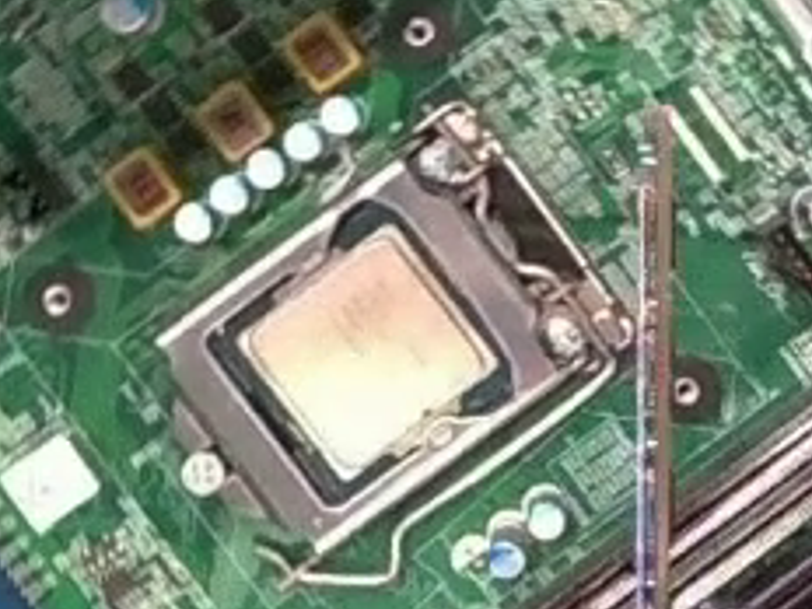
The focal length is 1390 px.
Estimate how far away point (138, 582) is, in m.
0.23
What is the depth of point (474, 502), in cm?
23.3
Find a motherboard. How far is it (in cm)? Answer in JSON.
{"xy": [40, 323], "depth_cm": 23.1}
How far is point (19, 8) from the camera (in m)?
0.23
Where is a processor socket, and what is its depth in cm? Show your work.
Location: (414, 334)
Edges: (235, 476), (555, 222)
Span in the image = sqrt((555 - 235)^2 + (476 - 222)^2) = 409 px
True span: about 6.7 cm
Depth = focal length * true span / span in the image = 1390 * 6.7 / 409 = 22.8 cm
